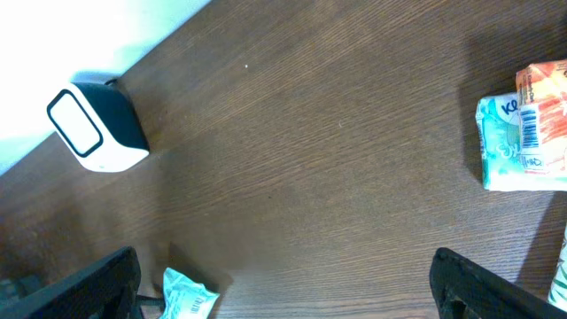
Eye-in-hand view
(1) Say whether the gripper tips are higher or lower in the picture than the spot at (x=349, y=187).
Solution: lower
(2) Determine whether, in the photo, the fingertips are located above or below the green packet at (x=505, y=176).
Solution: below
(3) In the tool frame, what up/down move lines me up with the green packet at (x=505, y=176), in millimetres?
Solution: down: 33
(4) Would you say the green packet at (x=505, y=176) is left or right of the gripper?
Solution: right
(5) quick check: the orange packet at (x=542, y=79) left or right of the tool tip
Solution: right
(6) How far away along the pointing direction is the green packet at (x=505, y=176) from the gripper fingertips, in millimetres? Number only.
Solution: 123
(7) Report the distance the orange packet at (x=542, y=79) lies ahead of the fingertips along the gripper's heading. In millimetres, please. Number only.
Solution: 119
